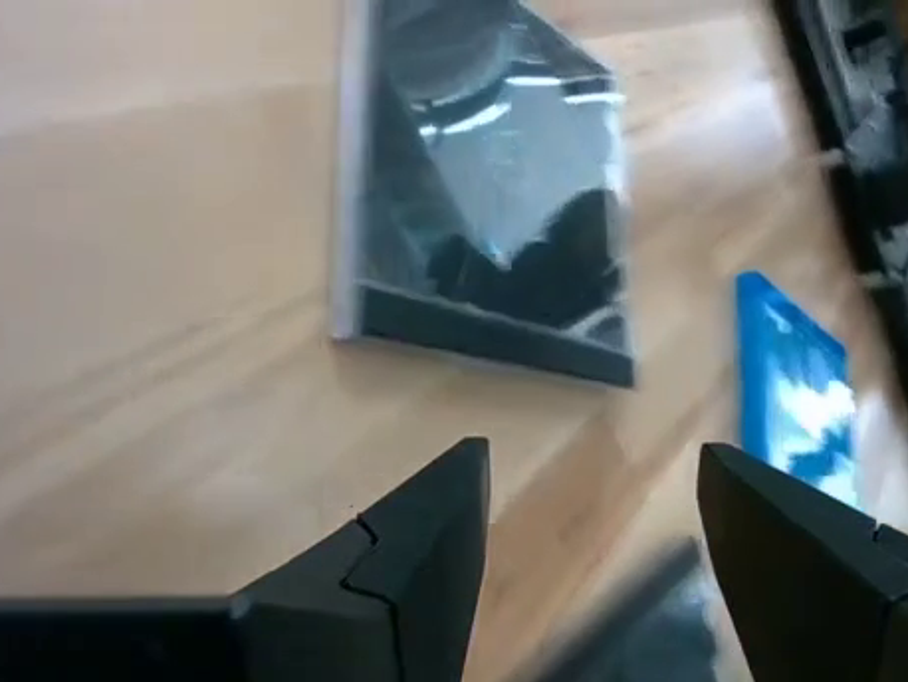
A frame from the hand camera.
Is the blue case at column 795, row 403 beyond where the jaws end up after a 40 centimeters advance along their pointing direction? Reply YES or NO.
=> NO
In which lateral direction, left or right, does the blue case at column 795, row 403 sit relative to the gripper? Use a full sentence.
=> In this image, the blue case at column 795, row 403 sits on the gripper's right.
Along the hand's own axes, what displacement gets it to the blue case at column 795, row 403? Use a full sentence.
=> Measured from the fingertips in the end effector's frame, the blue case at column 795, row 403 lies 13.0 centimeters to the right, 9.1 centimeters down and 23.9 centimeters forward.
